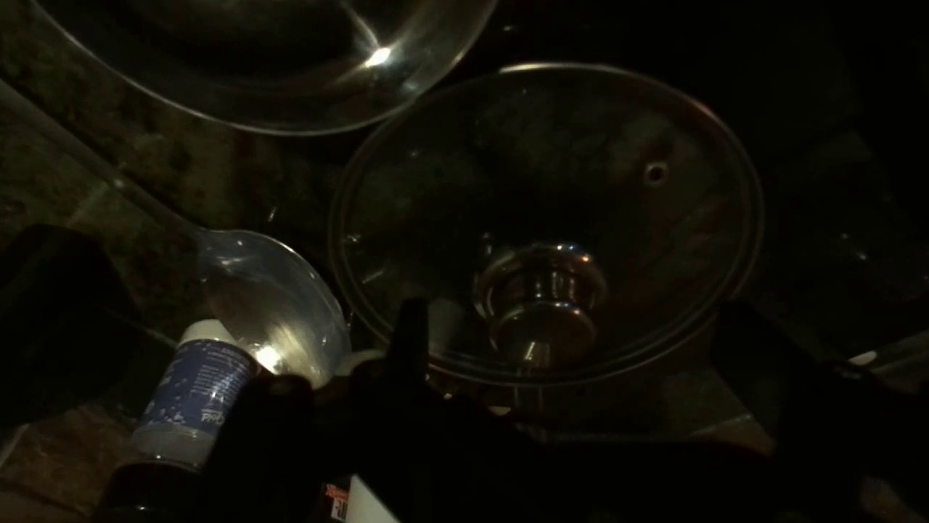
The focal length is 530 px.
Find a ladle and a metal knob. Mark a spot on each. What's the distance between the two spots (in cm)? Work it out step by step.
Ladle: at (276, 304), depth ≈ 25.6 cm
Metal knob: at (541, 290), depth ≈ 21.6 cm
Difference in the image plane ≈ 12.2 cm
Depth difference = 25.6 − 21.6 = 4.0 cm
Straight-line distance = √(difference in the image plane² + depth difference²) = √(12.2² + 4.0²) = 12.8 cm
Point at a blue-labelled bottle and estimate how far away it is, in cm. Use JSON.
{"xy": [196, 386], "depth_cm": 25.9}
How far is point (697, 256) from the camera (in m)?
0.257
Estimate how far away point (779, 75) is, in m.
0.196
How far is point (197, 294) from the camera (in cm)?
27.9
